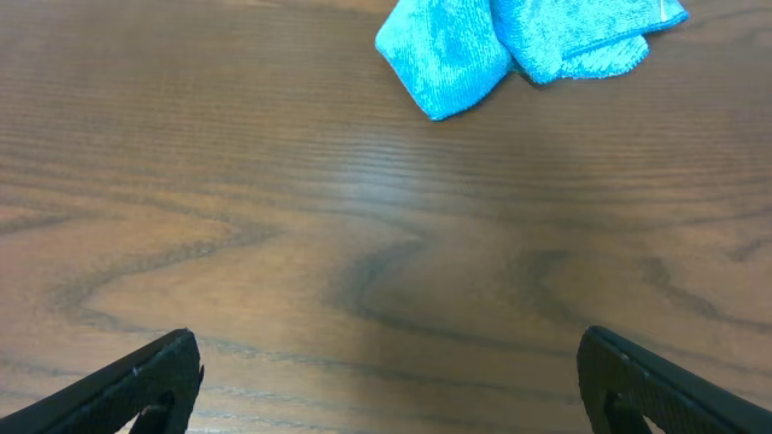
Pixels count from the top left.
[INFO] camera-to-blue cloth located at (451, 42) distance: 9.4 in.
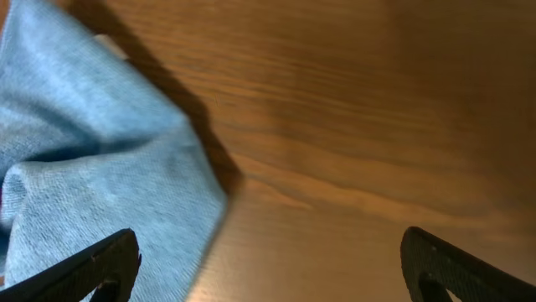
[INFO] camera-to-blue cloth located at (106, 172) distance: 7.8 in.
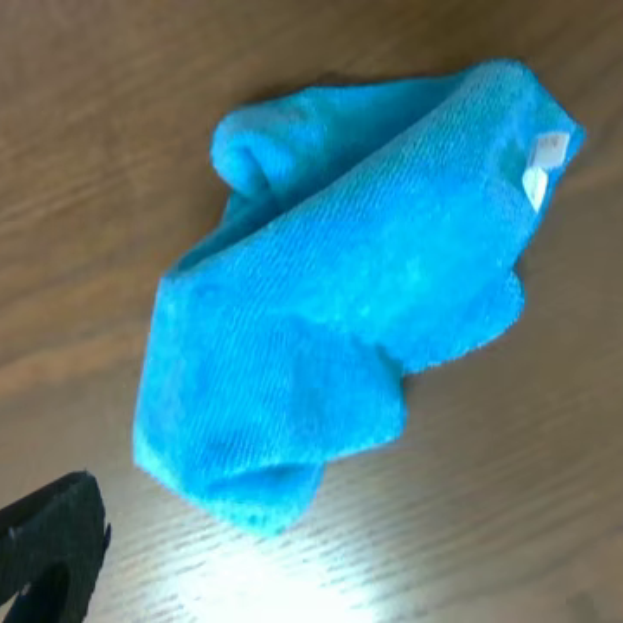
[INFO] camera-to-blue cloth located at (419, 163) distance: 7.9 in.
